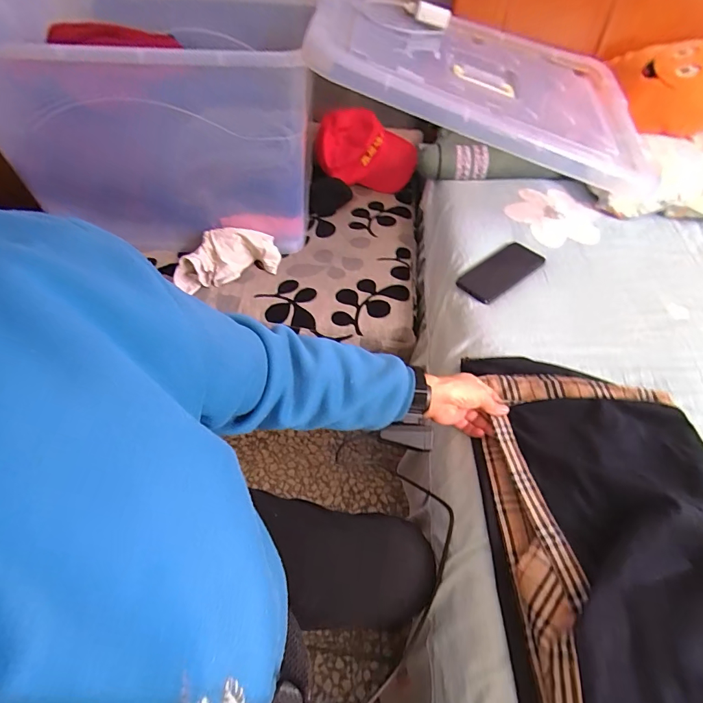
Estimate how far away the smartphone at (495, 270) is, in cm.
74.3
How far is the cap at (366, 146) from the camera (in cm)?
105.1
